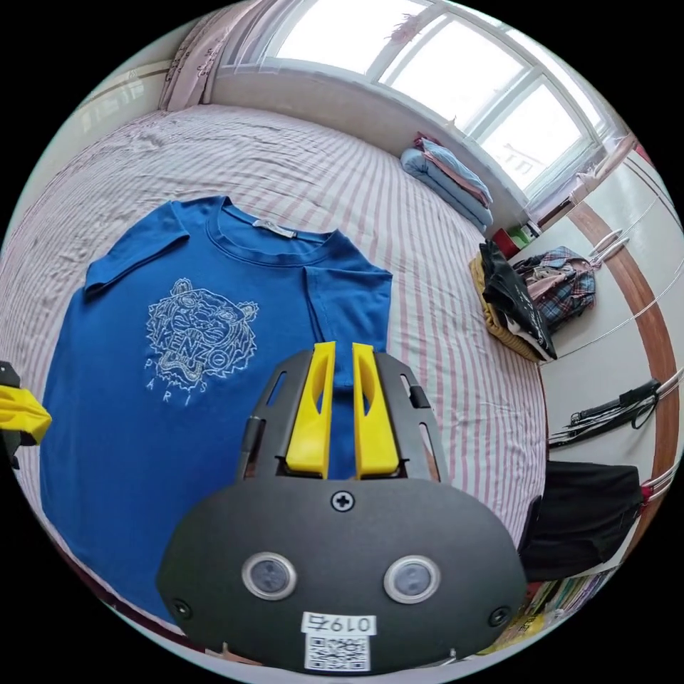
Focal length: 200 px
### How much distance separates the camera from the point at (462,405)?
28.9 cm

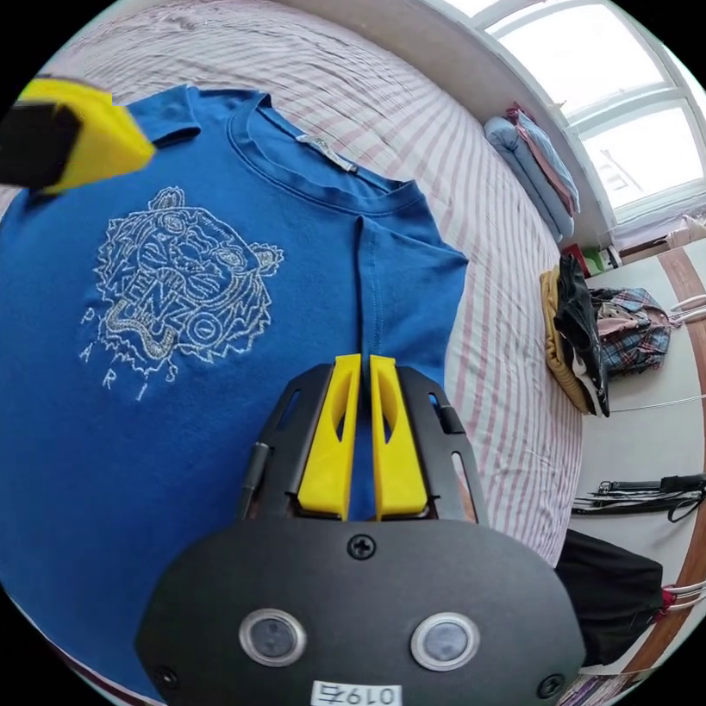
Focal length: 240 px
### How much distance separates the camera from the point at (213,403)?
12.0 cm

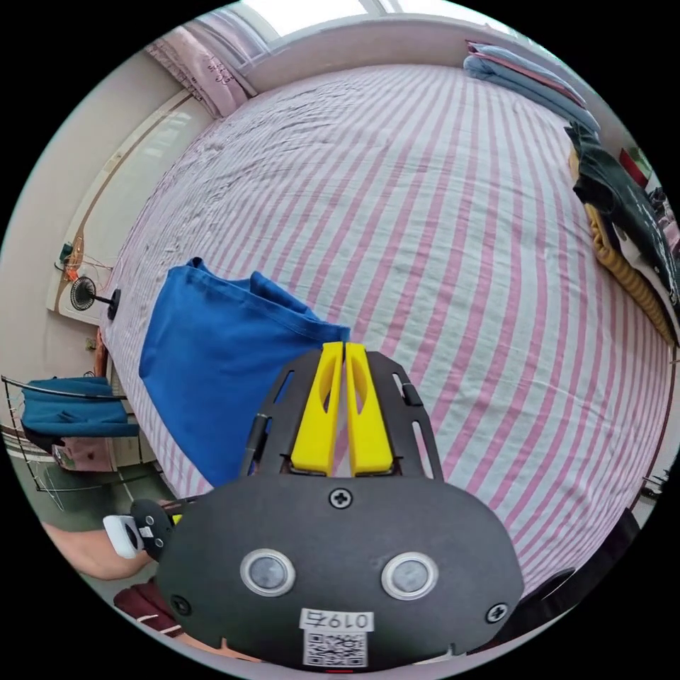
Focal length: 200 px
### How much distance separates the camera from the point at (248,242)?
27.2 cm

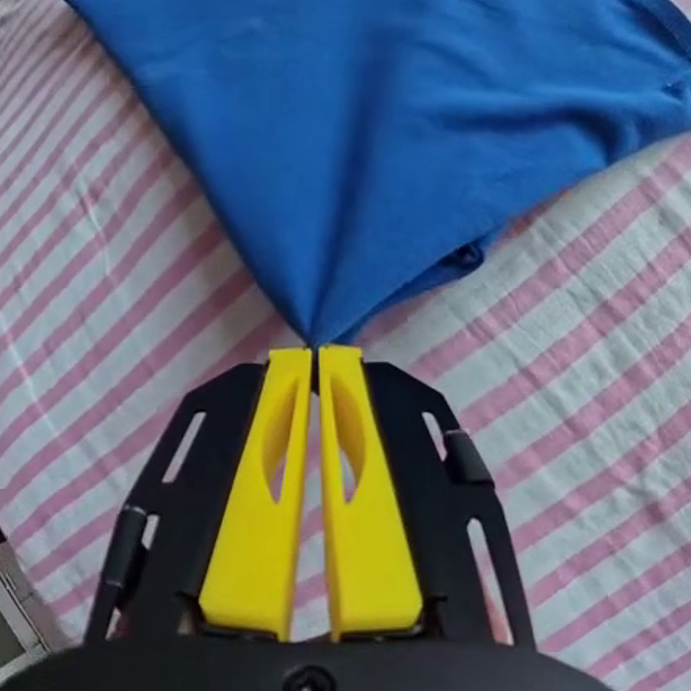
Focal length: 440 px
### How much distance separates the camera from the point at (93,173)?
27.9 cm

